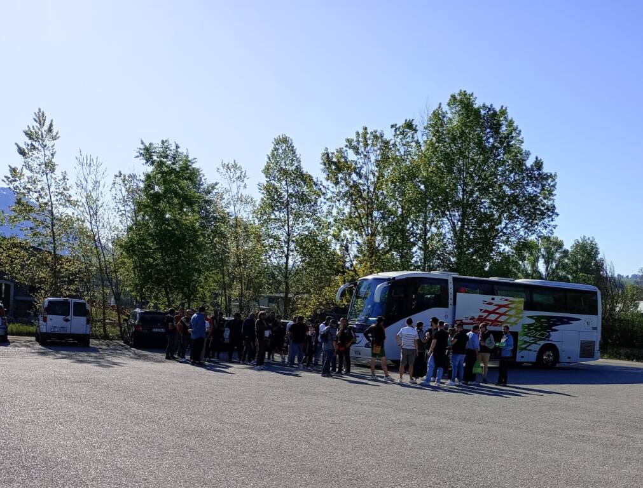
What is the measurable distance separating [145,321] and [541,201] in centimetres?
2645

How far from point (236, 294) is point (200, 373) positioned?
36.3 metres

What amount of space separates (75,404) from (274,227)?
3320 centimetres

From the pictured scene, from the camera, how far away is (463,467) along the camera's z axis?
770cm

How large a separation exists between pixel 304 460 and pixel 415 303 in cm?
1763

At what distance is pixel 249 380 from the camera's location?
1678 cm

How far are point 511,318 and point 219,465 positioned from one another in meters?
21.7

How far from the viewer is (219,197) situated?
52.3 metres

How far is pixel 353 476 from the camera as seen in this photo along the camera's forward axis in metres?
7.02

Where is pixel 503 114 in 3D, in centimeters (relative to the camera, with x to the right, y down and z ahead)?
(1177, -842, 4459)

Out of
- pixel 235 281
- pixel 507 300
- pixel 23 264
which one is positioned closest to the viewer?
pixel 507 300

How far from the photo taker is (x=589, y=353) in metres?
28.8

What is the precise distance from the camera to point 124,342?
3272cm

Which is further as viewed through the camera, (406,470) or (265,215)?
(265,215)

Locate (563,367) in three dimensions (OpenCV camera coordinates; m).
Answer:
(10.52, 5.39, 30.00)

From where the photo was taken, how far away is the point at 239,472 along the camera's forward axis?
6969 mm

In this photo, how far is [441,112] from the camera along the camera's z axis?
150 feet

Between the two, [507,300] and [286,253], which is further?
[286,253]

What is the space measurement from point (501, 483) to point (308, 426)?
3.63 metres

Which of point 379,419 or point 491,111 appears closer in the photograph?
point 379,419

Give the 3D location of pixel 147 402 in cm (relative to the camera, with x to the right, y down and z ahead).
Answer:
(-297, 271, 1176)

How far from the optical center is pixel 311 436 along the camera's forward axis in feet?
30.1

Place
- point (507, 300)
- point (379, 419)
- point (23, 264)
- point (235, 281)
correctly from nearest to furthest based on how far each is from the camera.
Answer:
point (379, 419) < point (507, 300) < point (23, 264) < point (235, 281)
